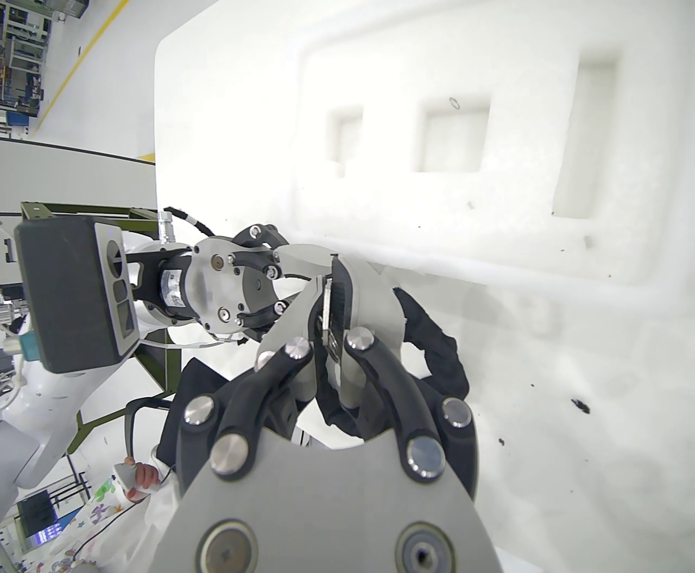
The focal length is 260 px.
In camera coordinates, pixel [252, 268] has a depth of 18.4 centimetres.
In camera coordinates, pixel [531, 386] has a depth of 20.7 centimetres.
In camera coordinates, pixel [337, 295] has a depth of 11.9 centimetres.
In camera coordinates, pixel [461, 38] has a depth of 16.9 centimetres.
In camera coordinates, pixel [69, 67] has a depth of 288.1 centimetres.
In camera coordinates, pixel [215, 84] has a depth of 35.3 centimetres.
